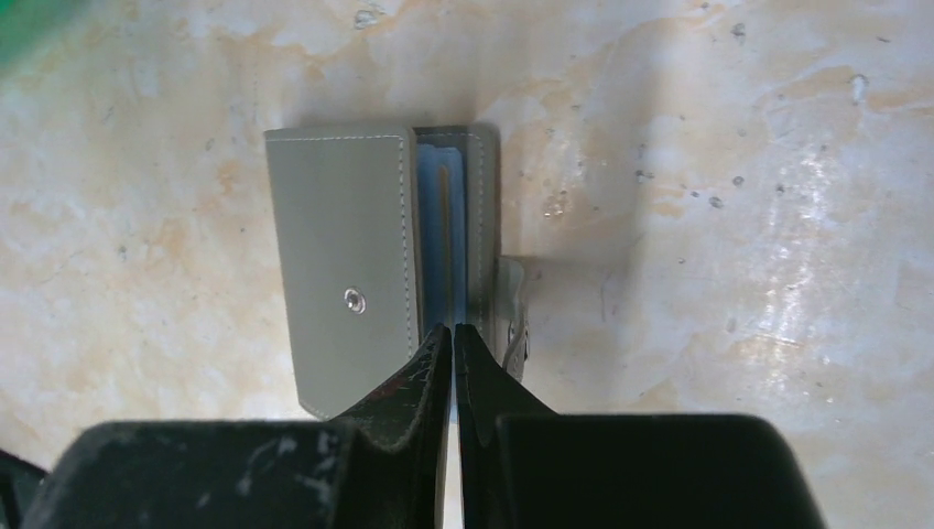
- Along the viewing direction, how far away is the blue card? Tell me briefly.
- Roughly 14.4 centimetres.
